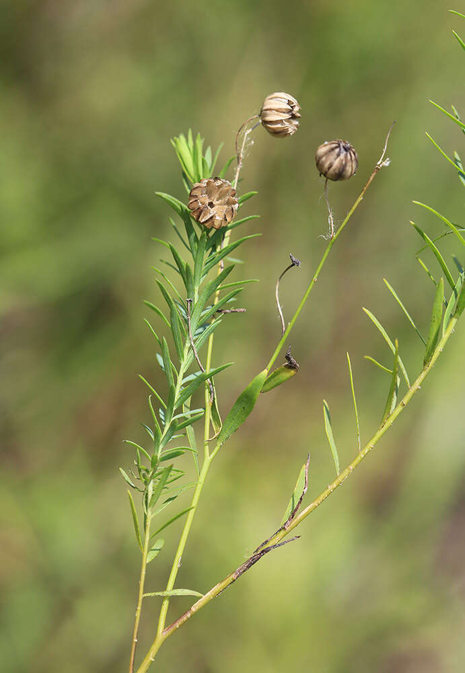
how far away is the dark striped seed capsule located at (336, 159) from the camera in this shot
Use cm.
12.1
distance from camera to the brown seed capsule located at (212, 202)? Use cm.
11.5
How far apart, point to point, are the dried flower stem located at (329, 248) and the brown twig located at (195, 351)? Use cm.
2.4
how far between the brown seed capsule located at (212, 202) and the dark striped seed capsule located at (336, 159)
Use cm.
1.9
